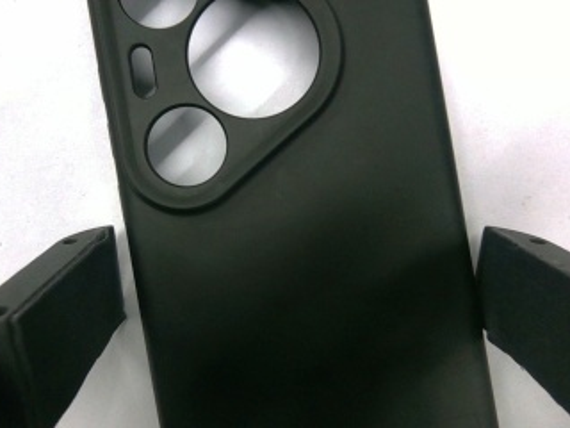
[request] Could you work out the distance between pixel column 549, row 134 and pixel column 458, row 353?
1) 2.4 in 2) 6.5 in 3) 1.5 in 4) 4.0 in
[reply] 1) 2.4 in
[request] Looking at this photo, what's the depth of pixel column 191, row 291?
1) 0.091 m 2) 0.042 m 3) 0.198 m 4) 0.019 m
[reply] 1) 0.091 m
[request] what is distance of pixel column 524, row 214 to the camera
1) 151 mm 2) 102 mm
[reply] 2) 102 mm
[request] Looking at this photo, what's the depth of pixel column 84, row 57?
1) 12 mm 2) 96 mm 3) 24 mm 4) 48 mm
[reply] 2) 96 mm
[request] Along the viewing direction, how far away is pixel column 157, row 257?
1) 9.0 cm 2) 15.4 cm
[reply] 1) 9.0 cm
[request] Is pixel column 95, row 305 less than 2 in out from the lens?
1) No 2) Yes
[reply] 1) No
